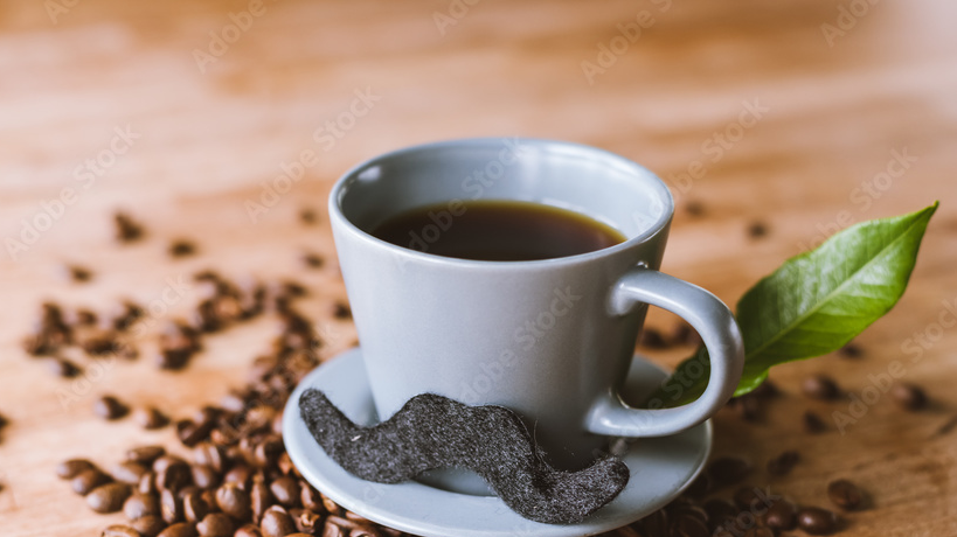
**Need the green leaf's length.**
7.6 centimetres

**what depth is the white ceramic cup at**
29.4 centimetres

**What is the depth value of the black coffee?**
33.8 centimetres

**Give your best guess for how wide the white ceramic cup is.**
9.4 centimetres

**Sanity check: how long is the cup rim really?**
7.6 centimetres

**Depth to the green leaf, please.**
33.1 centimetres

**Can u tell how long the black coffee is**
5.7 centimetres

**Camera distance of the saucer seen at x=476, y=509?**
31.0 centimetres

